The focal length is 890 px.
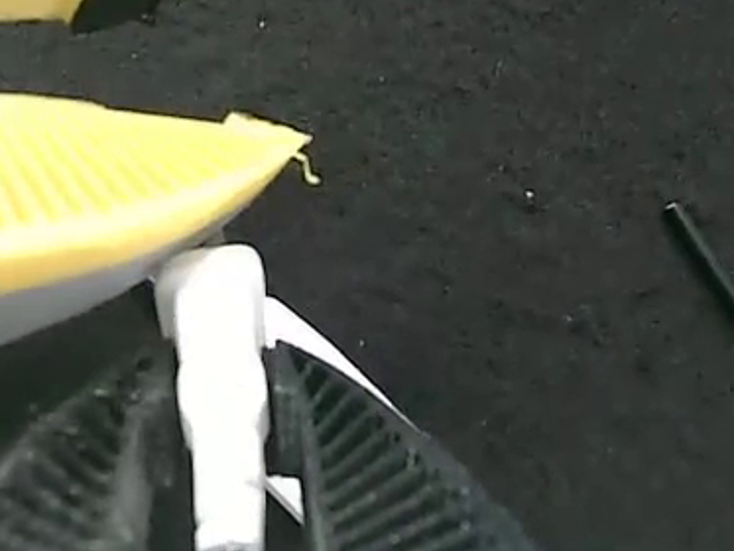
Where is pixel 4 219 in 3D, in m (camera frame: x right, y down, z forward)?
(-0.036, -0.005, 0.085)

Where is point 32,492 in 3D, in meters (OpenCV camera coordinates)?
(-0.035, 0.023, 0.093)

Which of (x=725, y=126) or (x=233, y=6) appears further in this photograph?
(x=725, y=126)

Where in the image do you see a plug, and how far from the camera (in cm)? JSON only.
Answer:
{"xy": [217, 355], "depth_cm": 11.5}

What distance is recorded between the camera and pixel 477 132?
0.740 ft

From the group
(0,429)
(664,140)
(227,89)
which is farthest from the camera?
(664,140)

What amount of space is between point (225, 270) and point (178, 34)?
0.114 metres

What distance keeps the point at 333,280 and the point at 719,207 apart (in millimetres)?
101

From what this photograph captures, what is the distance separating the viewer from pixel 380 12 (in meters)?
0.227

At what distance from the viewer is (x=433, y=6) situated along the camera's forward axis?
0.231 metres

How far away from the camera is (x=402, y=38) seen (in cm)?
22.7

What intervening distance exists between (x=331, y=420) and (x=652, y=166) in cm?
15.2

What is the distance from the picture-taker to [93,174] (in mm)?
96

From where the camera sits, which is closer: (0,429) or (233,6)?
(0,429)

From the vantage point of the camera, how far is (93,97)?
0.206 m

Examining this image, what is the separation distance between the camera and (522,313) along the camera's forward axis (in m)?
0.218

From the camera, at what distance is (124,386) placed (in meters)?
0.112
